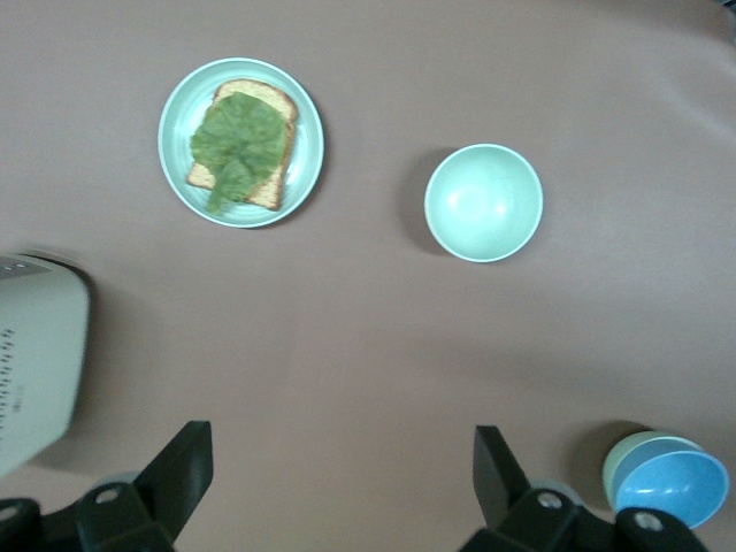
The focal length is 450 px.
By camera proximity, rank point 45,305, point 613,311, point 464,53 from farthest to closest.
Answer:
point 613,311, point 464,53, point 45,305

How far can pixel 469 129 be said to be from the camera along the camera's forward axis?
0.554m

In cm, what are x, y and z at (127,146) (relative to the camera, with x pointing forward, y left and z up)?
(56.0, 31.0, 17.0)

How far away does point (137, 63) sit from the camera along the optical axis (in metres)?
0.547

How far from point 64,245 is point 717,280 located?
0.853 m

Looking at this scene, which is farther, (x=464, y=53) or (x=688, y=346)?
(x=688, y=346)

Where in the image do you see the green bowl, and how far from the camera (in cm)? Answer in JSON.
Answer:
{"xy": [631, 459], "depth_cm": 54.2}

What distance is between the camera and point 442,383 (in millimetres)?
598

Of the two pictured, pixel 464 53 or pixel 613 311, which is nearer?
pixel 464 53

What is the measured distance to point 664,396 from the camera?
59.7 cm

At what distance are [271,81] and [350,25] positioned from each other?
117 mm

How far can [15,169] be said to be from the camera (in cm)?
56.5

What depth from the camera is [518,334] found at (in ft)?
1.929

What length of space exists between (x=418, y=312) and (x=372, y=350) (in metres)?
0.079

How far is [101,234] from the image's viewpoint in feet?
1.889

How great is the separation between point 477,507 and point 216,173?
0.565 meters

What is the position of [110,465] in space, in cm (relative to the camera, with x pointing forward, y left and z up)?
(61.9, 36.6, -25.8)

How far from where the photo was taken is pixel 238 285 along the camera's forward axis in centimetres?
58.4
